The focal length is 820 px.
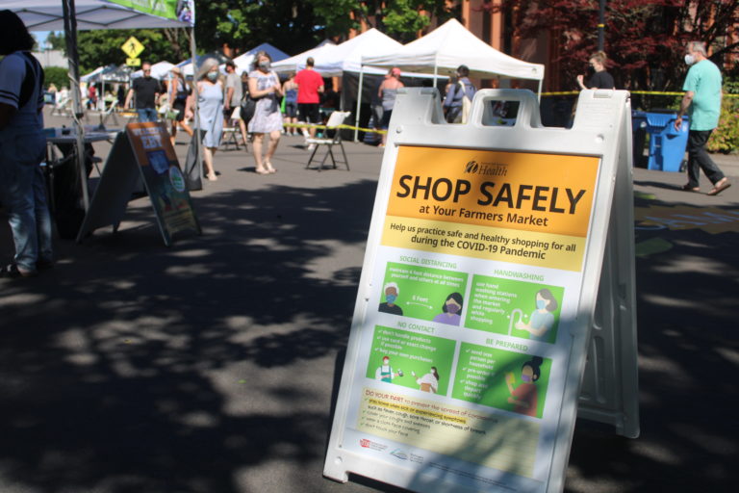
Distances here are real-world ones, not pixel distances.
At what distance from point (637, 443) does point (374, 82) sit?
22.0m

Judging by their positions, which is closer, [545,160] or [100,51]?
[545,160]

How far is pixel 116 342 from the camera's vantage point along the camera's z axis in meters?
5.05

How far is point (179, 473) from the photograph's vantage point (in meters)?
3.37

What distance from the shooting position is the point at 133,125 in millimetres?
7598

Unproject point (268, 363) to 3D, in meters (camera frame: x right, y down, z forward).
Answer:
(-0.58, 0.67, 4.69)

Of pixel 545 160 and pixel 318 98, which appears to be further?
pixel 318 98

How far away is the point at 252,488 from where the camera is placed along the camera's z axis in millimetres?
3248

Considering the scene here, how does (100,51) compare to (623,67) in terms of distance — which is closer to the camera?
(623,67)

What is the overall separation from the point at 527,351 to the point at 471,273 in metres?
0.36

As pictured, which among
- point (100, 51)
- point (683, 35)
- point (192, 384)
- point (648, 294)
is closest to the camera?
point (192, 384)

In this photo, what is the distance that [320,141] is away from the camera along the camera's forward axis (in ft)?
48.2

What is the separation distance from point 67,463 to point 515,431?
1.88 m

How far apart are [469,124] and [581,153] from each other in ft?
1.51

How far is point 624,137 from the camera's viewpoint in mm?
3021

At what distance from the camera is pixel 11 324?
17.7 ft

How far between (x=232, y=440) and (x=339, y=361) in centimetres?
115

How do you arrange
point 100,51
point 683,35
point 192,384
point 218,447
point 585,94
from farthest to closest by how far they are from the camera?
point 100,51, point 683,35, point 192,384, point 218,447, point 585,94

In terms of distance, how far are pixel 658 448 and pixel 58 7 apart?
9.42 m

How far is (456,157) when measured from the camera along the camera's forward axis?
3199mm

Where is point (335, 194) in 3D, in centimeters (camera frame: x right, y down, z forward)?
(-48, -73, 1158)

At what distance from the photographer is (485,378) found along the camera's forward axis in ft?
9.84

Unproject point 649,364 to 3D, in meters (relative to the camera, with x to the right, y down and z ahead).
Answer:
(1.62, 0.68, 4.74)
